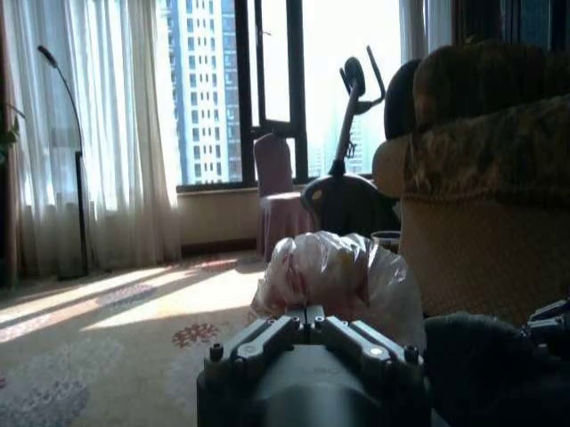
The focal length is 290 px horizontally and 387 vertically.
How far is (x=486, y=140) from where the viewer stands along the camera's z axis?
83.1cm

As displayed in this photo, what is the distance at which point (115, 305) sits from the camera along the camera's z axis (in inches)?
69.73

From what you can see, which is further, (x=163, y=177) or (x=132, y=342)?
(x=163, y=177)

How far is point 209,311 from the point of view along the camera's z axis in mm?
1616

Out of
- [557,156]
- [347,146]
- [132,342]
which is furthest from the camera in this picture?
[347,146]

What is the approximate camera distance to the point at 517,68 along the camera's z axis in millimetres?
1315

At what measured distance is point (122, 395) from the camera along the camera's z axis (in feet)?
3.281

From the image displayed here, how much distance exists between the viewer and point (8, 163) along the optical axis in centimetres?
229.6

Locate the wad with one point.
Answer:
[343, 278]

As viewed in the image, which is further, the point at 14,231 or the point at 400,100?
the point at 14,231

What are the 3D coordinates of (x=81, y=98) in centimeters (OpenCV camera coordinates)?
(-184.9, -78.9, 254.6)

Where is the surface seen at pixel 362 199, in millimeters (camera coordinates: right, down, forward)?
(606, -107, 2406)

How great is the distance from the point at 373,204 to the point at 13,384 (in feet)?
7.456

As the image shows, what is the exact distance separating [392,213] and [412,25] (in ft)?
6.107

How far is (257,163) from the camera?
291.6 centimetres

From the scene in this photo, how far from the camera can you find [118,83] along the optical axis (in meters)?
2.612

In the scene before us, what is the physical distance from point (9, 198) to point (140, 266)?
1064 millimetres

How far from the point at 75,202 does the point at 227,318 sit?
1.991m
